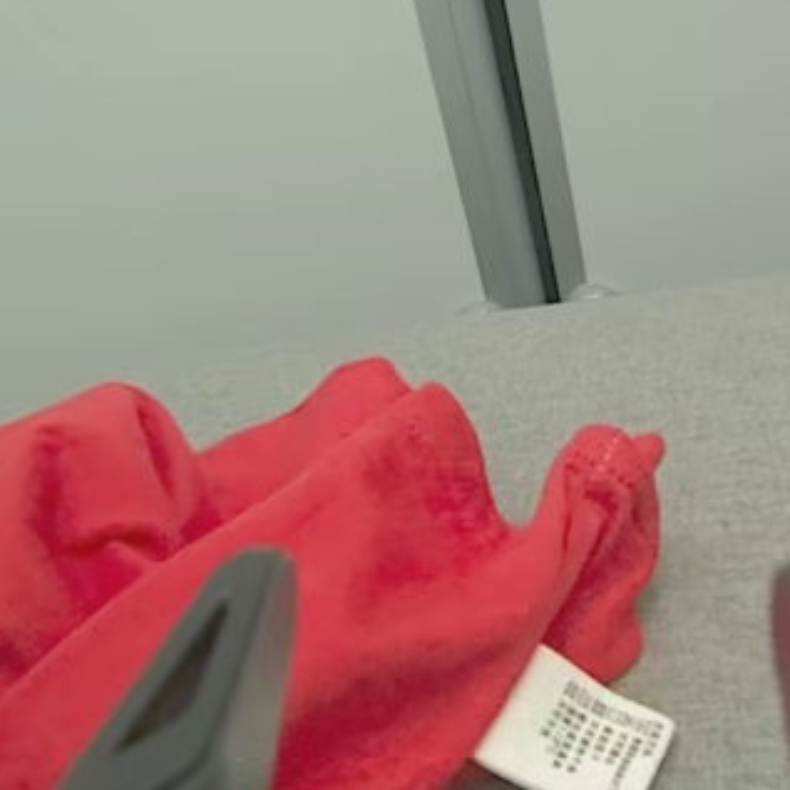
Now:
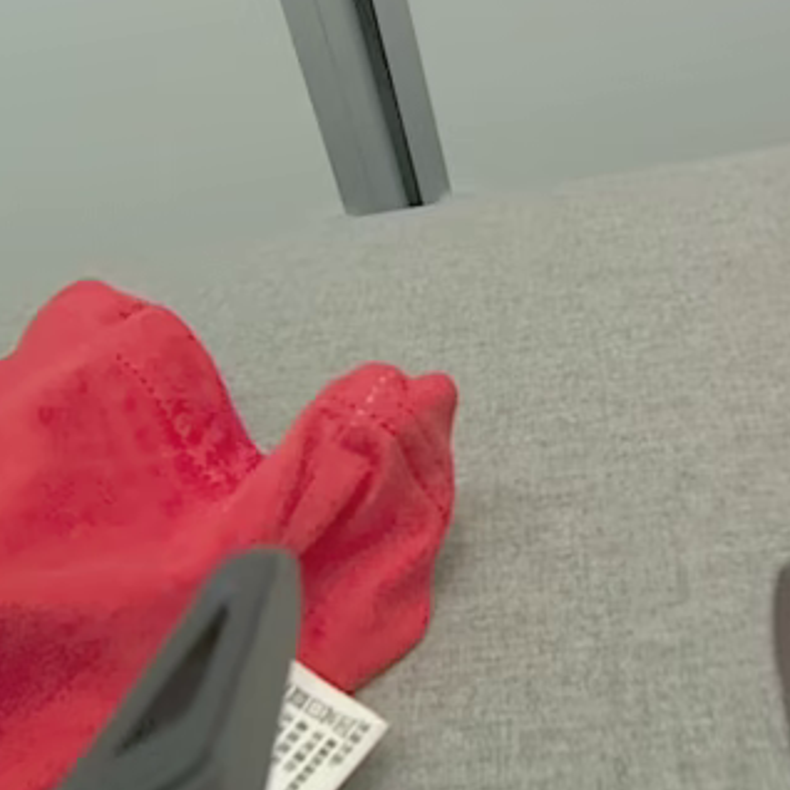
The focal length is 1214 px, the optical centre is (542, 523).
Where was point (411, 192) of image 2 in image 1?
[550, 290]
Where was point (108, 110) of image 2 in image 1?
[276, 202]
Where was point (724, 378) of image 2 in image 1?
out of view
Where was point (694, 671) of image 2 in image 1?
out of view
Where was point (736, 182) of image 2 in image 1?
out of view
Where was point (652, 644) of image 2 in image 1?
out of view
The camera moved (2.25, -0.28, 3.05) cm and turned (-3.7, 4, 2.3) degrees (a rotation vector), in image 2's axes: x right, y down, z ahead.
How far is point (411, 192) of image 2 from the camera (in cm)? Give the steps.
In image 1: (550, 290)
Lens distortion: small
With the camera's turn undone = (550, 290) rotated by (3.7, -4, -2.3) degrees = (454, 209)
Parallax in x = 454 - 411 = 43 px
Pixels from centre = 454 - 542 = -88 px
Depth = (focal length * move right - pixels from centre * move ahead) / parallax = (1214 * 2.25 - (-88) * 3.05) / 43 = (2731.5 - (-268.4)) / 43 = 2999.9 / 43 = 69.8 cm
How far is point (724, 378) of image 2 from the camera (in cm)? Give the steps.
In image 1: out of view, so can't triangulate
Depth by eye: about 26.5 cm
